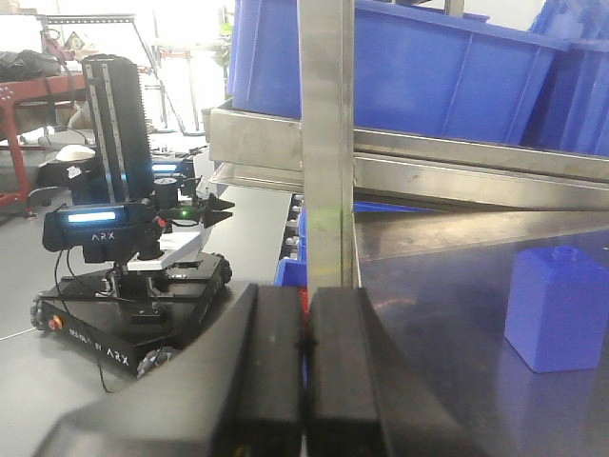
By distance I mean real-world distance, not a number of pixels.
(1) I'm wondering how far pixel (x=398, y=30) is from pixel (x=318, y=149).
Solution: Best guess: 20.2cm.
(2) For the log: distance between pixel (x=384, y=377) and pixel (x=525, y=358)?
Solution: Estimated: 29.4cm.
(3) Find the distance between pixel (x=398, y=30) and the camera.
Solution: Looks like 63.0cm.
(4) Depth to pixel (x=318, y=149), please.
Solution: About 57.6cm from the camera.
(5) In this photo, does pixel (x=525, y=358) lie less than 20cm from the point the shot was taken from? True or false?
Solution: False
